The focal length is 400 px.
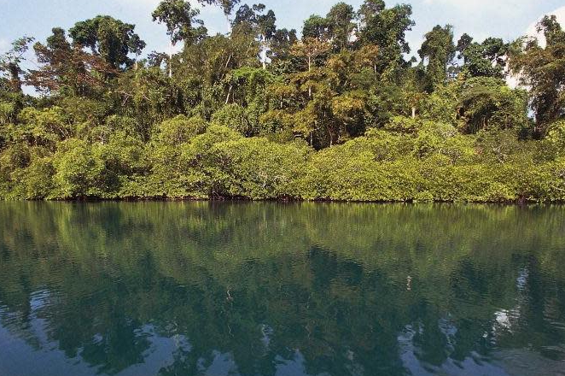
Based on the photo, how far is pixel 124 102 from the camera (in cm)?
4541

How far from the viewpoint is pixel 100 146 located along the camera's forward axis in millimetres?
37204

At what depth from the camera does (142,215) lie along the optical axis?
2631cm

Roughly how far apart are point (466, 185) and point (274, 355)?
31.5 m

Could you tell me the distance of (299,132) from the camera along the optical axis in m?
41.7

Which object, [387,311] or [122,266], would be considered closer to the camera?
[387,311]

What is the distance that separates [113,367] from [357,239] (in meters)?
12.7

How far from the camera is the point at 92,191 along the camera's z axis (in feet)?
123

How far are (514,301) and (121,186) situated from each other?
1410 inches

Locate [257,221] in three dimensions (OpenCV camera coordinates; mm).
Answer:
(-1512, 2031, 23553)

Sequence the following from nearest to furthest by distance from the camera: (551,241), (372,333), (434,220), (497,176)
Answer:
(372,333)
(551,241)
(434,220)
(497,176)

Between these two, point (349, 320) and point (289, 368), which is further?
point (349, 320)

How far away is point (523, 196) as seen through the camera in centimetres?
3449

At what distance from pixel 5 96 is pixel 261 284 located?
48.7 metres

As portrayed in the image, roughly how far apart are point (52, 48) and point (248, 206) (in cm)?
3587

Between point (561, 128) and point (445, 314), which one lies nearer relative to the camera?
point (445, 314)

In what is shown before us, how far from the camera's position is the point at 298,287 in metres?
10.7

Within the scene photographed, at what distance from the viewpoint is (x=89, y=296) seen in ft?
32.6

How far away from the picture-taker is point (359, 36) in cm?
5127

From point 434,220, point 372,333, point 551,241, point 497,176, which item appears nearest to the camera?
point 372,333

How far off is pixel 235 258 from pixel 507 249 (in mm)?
10518

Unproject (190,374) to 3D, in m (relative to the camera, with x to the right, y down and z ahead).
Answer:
(-1.49, 3.03, 6.25)

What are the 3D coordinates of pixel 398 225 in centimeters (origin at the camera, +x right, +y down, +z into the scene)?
(630, 207, 2192)
